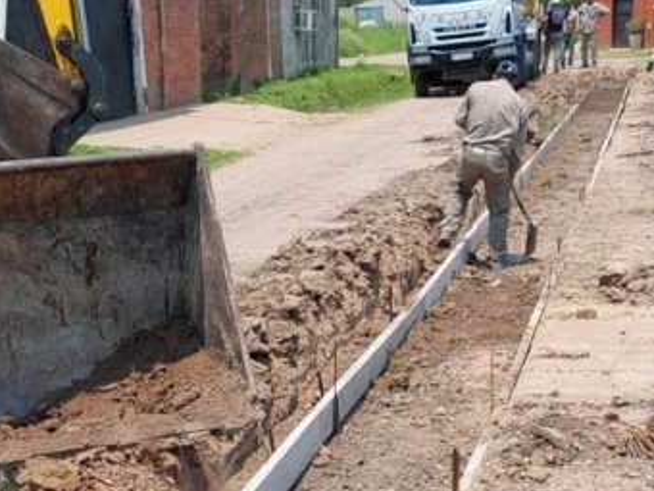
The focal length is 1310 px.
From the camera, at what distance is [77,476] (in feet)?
18.9

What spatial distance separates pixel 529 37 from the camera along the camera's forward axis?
3216cm

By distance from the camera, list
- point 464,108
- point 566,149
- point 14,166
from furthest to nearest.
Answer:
1. point 566,149
2. point 464,108
3. point 14,166

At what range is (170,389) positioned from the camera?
4.45 meters

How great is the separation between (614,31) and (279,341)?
52176mm

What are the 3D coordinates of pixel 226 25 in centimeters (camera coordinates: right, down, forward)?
(-242, -524, 3135)

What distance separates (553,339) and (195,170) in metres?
4.24

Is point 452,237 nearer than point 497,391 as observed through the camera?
No

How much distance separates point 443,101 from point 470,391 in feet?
76.0

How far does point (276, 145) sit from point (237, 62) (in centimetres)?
987

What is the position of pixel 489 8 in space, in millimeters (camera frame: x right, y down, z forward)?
(3586, -5220, 28940)

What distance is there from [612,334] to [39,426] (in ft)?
16.4

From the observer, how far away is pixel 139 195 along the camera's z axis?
4.78 m

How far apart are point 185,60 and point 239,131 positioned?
489cm

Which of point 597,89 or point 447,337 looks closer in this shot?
point 447,337

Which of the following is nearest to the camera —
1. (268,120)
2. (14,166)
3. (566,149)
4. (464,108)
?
(14,166)

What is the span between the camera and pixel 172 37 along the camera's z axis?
27.9 m

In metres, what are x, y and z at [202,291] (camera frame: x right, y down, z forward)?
(-0.45, 0.17, 4.70)

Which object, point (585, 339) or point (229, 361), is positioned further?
point (585, 339)

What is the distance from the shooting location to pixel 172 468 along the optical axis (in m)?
5.99

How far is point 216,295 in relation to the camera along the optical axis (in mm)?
4607

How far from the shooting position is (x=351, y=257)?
32.8 ft

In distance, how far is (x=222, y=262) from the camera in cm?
457
